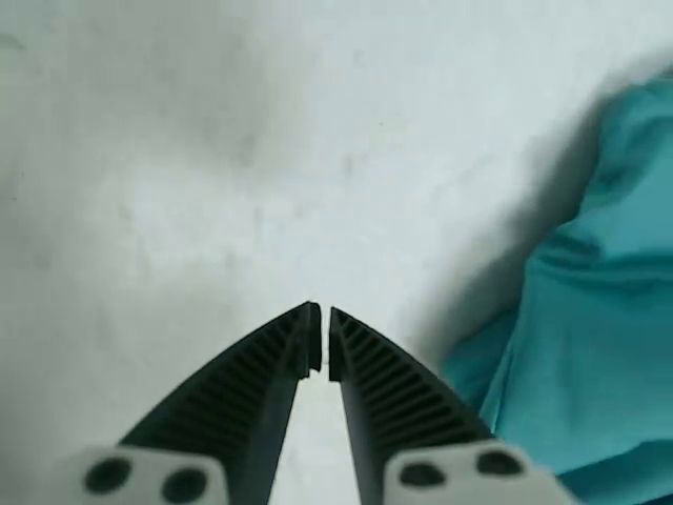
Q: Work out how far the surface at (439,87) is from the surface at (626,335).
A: About 10.5 centimeters, straight-line.
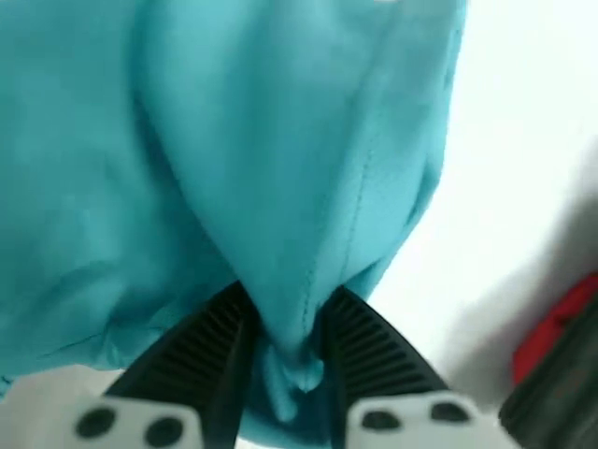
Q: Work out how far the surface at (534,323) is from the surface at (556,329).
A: About 1.5 centimeters, straight-line.
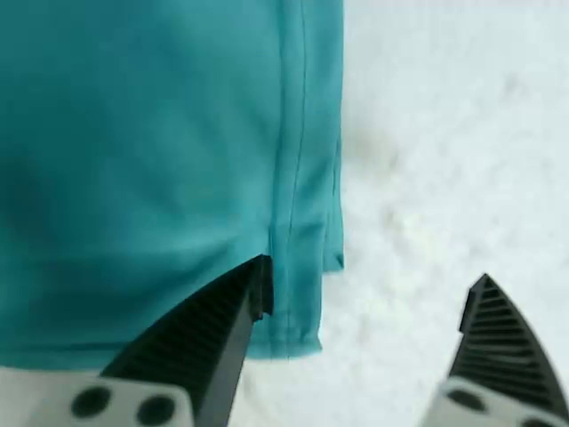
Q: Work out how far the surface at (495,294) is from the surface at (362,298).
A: About 7.3 centimeters, straight-line.
